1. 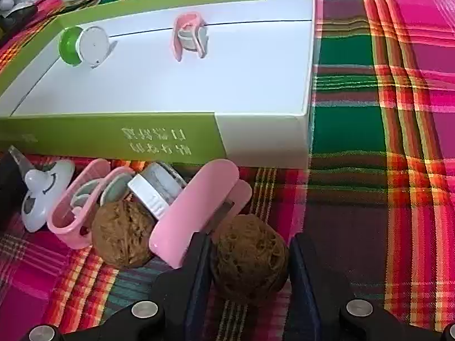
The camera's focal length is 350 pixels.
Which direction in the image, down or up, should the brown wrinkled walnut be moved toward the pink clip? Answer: Up
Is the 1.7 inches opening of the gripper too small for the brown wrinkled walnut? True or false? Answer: False
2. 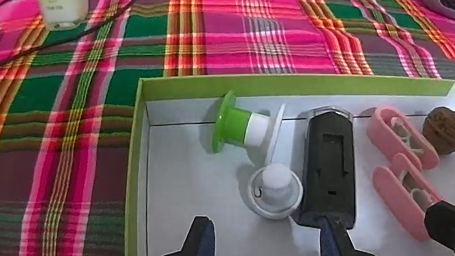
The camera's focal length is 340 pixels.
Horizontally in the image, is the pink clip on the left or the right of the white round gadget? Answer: Right
